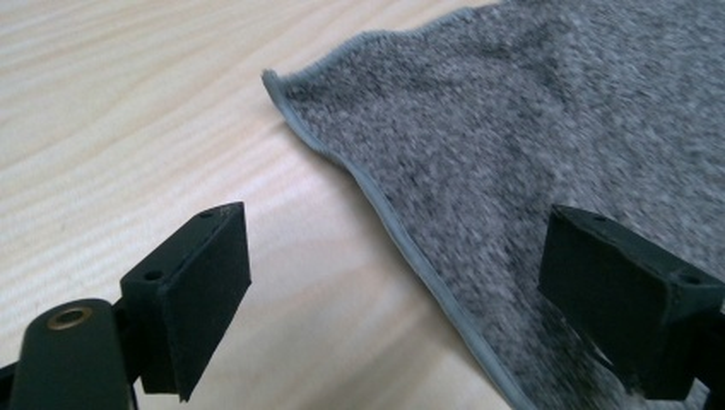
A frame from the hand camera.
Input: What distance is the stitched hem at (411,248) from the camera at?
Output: I'd say 13.4 centimetres.
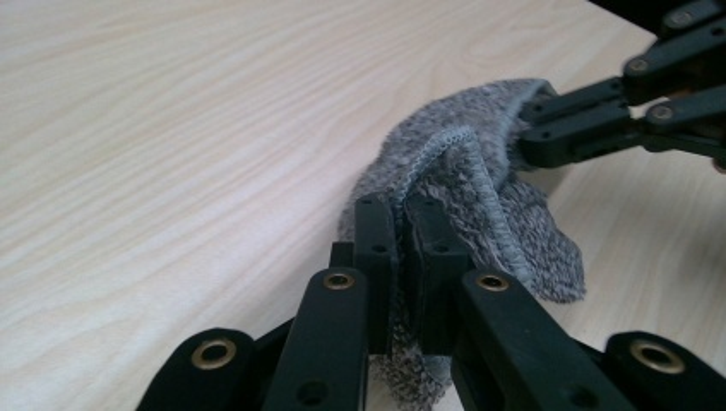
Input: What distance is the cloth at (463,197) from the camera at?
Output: I'd say 11.2 centimetres.
